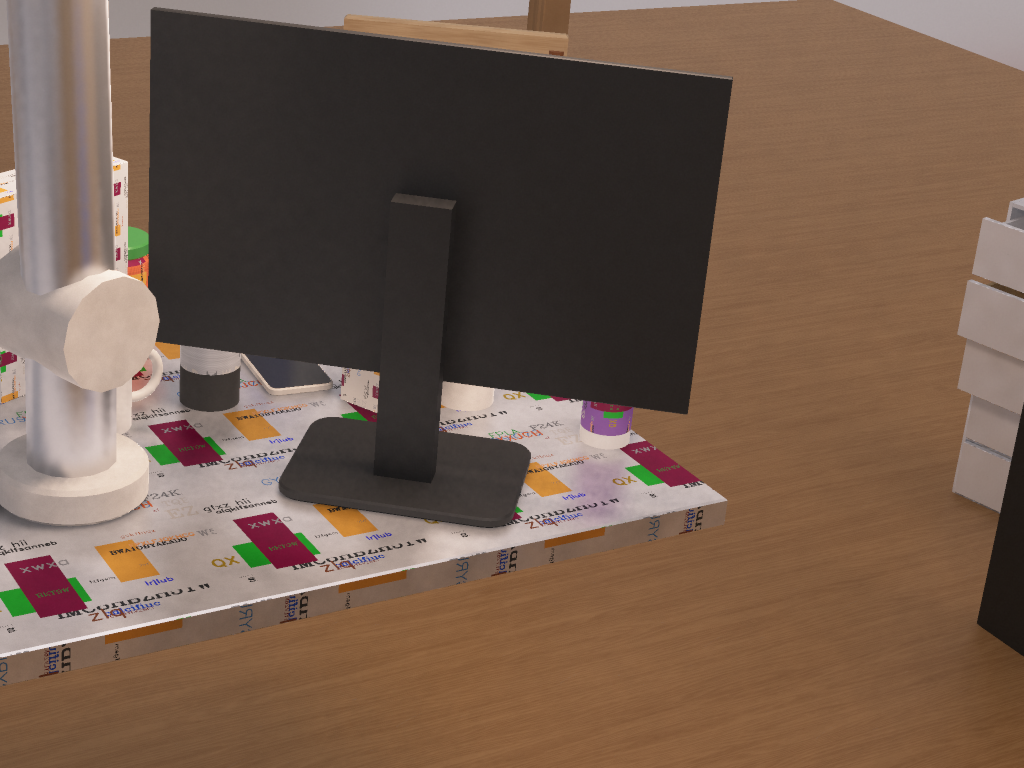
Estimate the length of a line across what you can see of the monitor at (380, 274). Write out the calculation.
Real size: about 50.8 cm
Edges: (149, 246), (700, 313)
Size in the image = sqrt((700 - 149)^2 + (313 - 246)^2) = 555 px
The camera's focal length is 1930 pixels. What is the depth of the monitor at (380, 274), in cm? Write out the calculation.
Depth = focal length * real size / size in the image = 1930 * 50.8 / 555 = 176.7 cm
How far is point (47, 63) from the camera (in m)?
1.54
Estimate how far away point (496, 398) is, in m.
2.02
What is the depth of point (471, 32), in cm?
360.7
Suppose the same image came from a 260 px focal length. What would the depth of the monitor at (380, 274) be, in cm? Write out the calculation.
Depth = focal length * real size / size in the image = 260 * 50.8 / 555 = 23.8 cm
